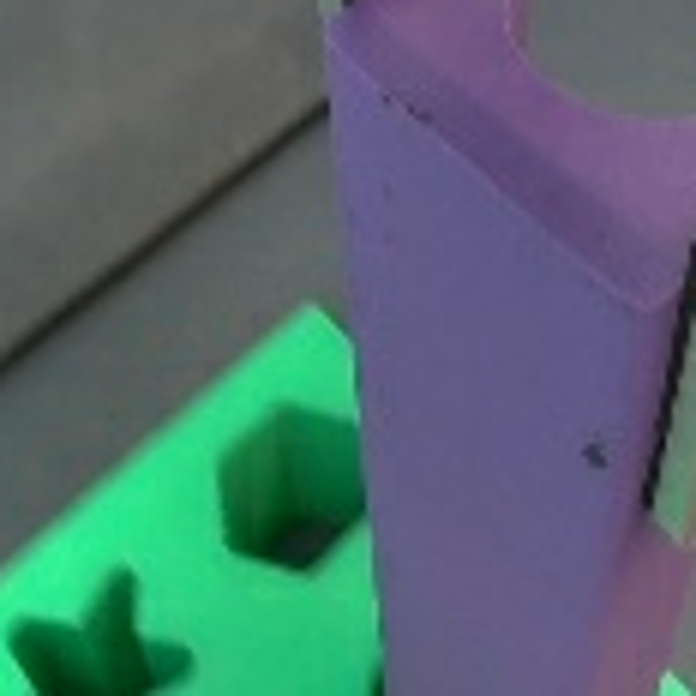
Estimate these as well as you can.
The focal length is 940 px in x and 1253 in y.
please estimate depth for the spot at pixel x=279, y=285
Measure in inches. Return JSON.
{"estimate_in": 16.4}

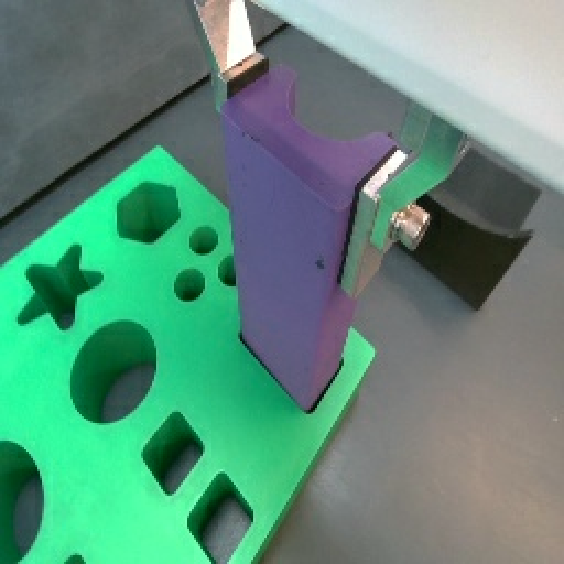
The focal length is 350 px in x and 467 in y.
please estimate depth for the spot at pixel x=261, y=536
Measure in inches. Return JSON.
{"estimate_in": 6.3}

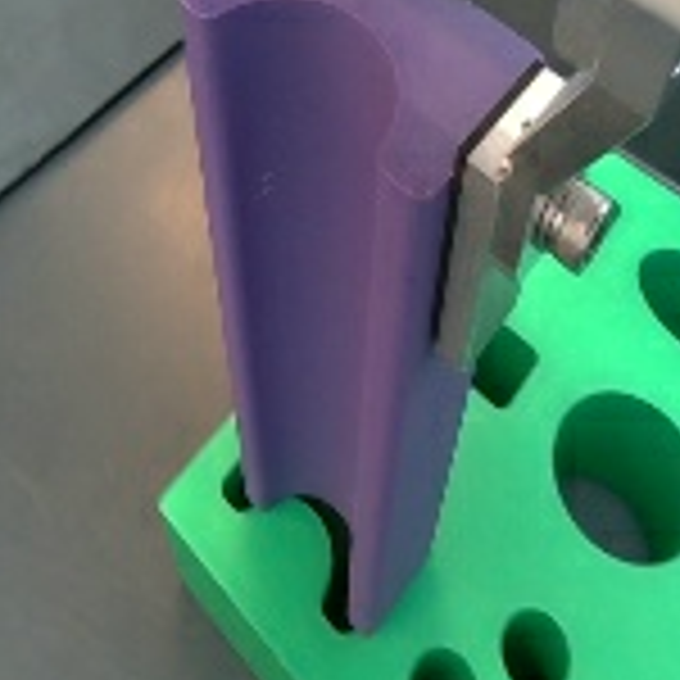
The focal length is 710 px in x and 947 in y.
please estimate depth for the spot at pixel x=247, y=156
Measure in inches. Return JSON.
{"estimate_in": 5.5}

